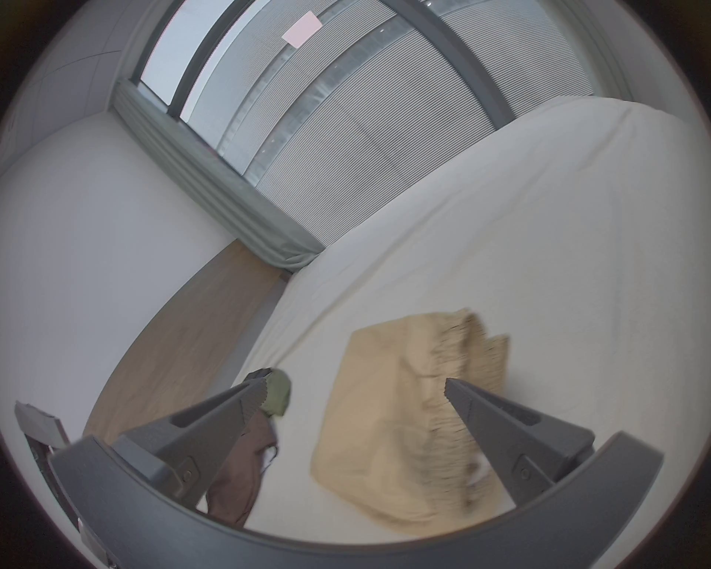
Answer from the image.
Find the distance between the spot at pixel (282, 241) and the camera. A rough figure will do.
That's 115 cm.
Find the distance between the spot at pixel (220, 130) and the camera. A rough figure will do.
That's 87 cm.
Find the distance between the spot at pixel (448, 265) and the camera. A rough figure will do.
That's 32 cm.
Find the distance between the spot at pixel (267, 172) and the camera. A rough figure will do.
That's 102 cm.
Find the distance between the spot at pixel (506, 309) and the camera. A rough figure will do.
That's 19 cm.
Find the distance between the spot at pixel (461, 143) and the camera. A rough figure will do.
That's 79 cm.
